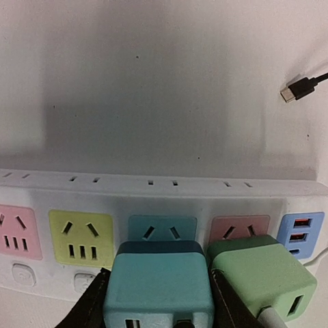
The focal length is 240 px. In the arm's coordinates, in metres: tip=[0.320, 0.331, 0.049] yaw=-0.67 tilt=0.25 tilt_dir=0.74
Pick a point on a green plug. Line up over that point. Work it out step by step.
Green plug: at (261, 273)
Where the gripper would land: (153, 228)
Error right in the picture ~ 0.043 m
Error up in the picture ~ 0.007 m (measured in the arm's xy plane; from this camera angle, the point appears below the landing spot)
Picture right, in the arm's axes = (cos(yaw), sin(yaw)) = (cos(-0.67), sin(-0.67)) = (0.784, -0.621)
Picture up, in the arm's axes = (-sin(yaw), cos(yaw)) = (0.621, 0.784)
Move = error right * picture right + error up * picture up = 0.043 * (0.784, -0.621) + 0.007 * (0.621, 0.784) = (0.038, -0.021) m
Target = tip + move = (0.320, 0.331) + (0.038, -0.021) = (0.358, 0.310) m
Length of the move = sqrt(0.038**2 + (-0.021)**2) = 0.043 m
Lined up to begin with (within 0.02 m)? 0.043 >= 0.02, so no
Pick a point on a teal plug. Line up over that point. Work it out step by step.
Teal plug: at (158, 287)
Where the gripper would land: (153, 228)
Error right in the picture ~ 0.000 m
Error up in the picture ~ 0.011 m (measured in the arm's xy plane; from this camera angle, the point appears below the landing spot)
Picture right, in the arm's axes = (cos(yaw), sin(yaw)) = (cos(-0.67), sin(-0.67)) = (0.784, -0.621)
Picture up, in the arm's axes = (-sin(yaw), cos(yaw)) = (0.621, 0.784)
Move = error right * picture right + error up * picture up = 0.000 * (0.784, -0.621) + 0.011 * (0.621, 0.784) = (0.007, 0.009) m
Target = tip + move = (0.320, 0.331) + (0.007, 0.009) = (0.327, 0.340) m
Length of the move = sqrt(0.007**2 + 0.009**2) = 0.011 m
Lined up to begin with (within 0.02 m)? 0.011 < 0.02, so yes
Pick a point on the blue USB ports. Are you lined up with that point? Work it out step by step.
Blue USB ports: at (299, 230)
Where the gripper would land: (153, 228)
Error right in the picture ~ 0.085 m
Error up in the picture ~ 0.006 m
Picture right, in the arm's axes = (cos(yaw), sin(yaw)) = (cos(-0.67), sin(-0.67)) = (0.784, -0.621)
Picture up, in the arm's axes = (-sin(yaw), cos(yaw)) = (0.621, 0.784)
Move = error right * picture right + error up * picture up = 0.085 * (0.784, -0.621) + 0.006 * (0.621, 0.784) = (0.070, -0.048) m
Target = tip + move = (0.320, 0.331) + (0.070, -0.048) = (0.390, 0.283) m
Length of the move = sqrt(0.070**2 + (-0.048)**2) = 0.085 m
Lined up (within 0.02 m)? 0.085 >= 0.02, so no
